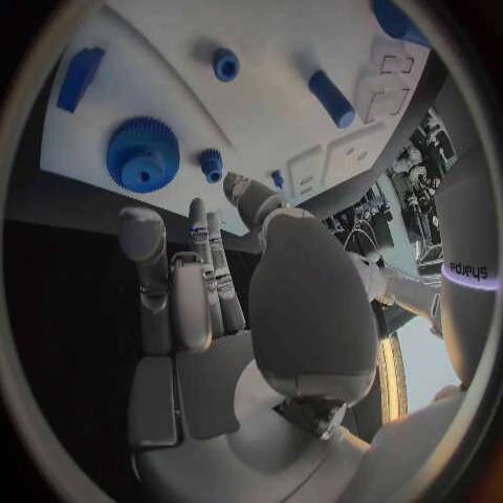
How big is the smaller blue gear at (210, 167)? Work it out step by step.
True span: about 2.7 cm
Opposite edges: (210, 149), (210, 182)
Span in the image = 182 - 149 = 33 px
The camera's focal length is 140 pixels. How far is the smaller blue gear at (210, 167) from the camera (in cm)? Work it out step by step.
Depth = focal length * true span / span in the image = 140 * 2.7 / 33 = 11.5 cm
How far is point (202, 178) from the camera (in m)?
0.15
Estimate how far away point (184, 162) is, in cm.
12.1
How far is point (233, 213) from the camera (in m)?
0.25
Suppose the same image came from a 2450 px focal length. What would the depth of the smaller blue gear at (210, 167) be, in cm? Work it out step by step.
Depth = focal length * true span / span in the image = 2450 * 2.7 / 33 = 200.5 cm
